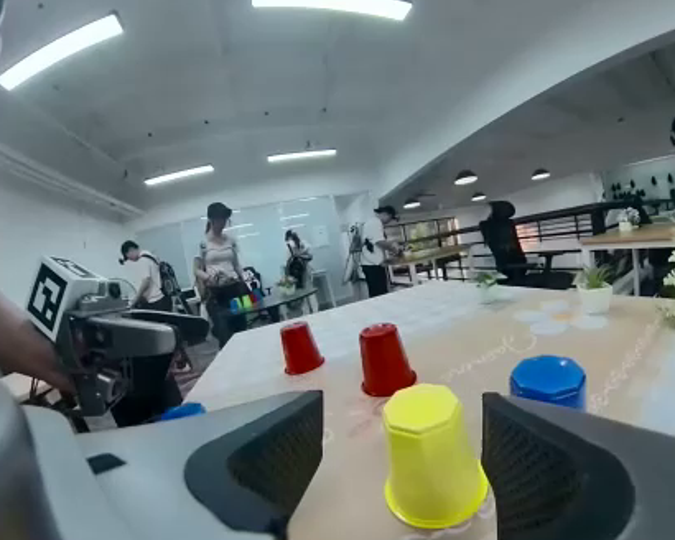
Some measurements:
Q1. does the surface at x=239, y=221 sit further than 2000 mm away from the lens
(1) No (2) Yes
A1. (2) Yes

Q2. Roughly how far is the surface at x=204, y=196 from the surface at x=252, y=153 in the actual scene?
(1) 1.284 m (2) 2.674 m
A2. (1) 1.284 m

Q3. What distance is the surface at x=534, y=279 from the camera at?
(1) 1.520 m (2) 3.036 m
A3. (1) 1.520 m

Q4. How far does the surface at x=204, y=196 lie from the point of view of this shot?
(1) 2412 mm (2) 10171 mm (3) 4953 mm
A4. (3) 4953 mm

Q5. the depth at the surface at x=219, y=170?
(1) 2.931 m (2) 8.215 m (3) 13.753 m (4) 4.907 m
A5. (4) 4.907 m

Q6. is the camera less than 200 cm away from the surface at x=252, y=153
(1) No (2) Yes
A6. (1) No

